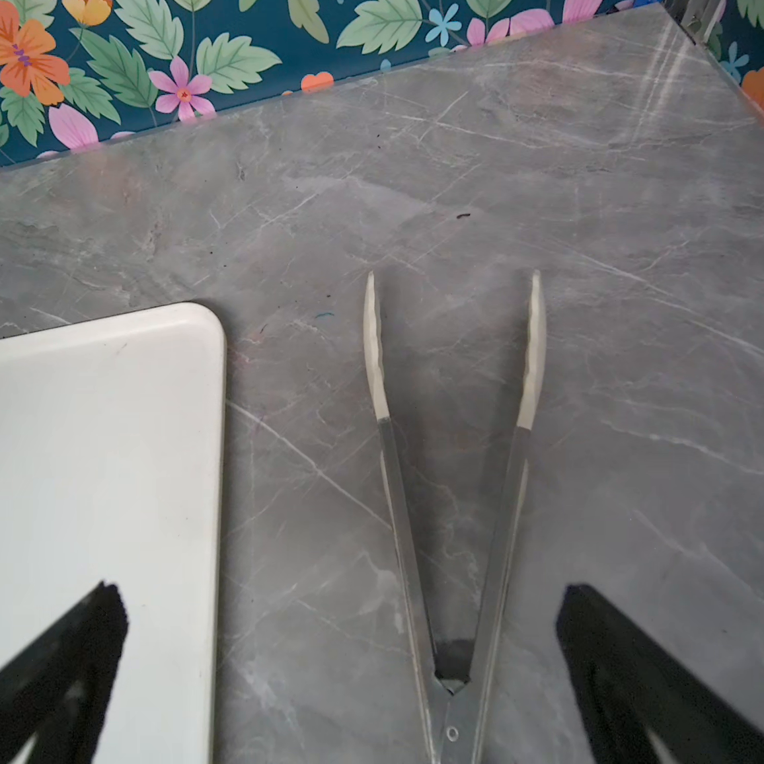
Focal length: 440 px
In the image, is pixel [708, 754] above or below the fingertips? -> below
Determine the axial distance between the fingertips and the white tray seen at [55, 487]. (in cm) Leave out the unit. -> 14.9
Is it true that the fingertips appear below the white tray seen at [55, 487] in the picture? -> yes
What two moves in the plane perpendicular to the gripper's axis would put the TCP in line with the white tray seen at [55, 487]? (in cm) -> left by 17.2 / down by 10.4
